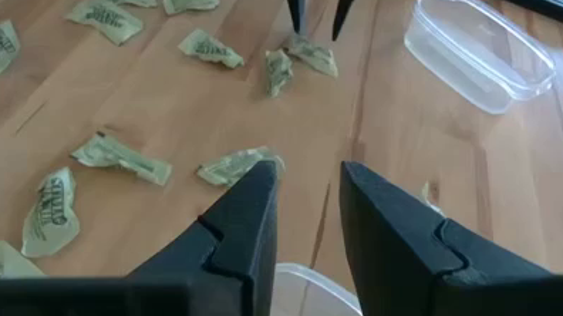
Only counting the approach direction, the small bin at 491,60 is forward of the fingertip plane by 348 mm.
The TCP must translate sideways to align with the small bin at 491,60, by 201 mm right.
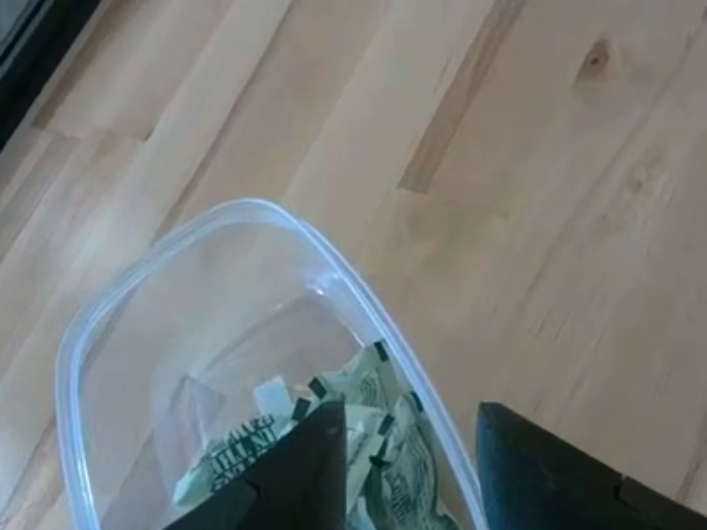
Only counting the approach direction, the wider bin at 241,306 is forward of the fingertip plane by 108 mm.
The TCP must translate sideways to align with the wider bin, by 55 mm left.
